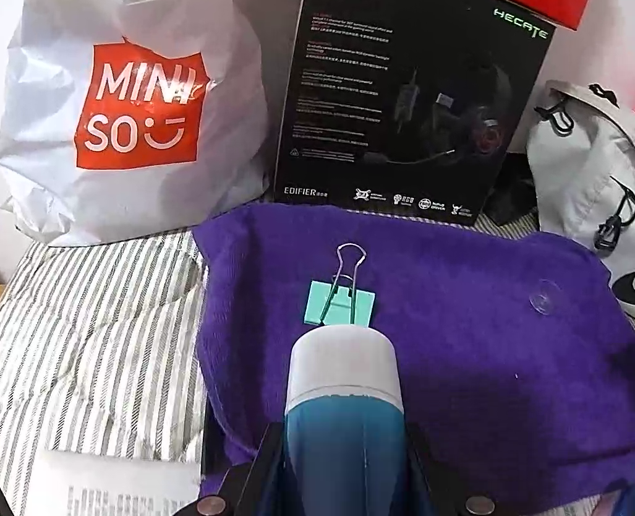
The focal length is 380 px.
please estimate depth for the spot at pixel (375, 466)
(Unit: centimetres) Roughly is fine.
8 centimetres.
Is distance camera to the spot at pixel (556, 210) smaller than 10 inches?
No.
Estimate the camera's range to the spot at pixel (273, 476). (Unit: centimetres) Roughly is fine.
8 centimetres.
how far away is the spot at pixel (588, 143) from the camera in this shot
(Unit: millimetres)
292 millimetres.
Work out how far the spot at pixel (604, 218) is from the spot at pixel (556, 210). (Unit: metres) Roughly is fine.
0.06 metres.
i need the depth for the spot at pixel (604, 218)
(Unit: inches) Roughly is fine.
11 inches.
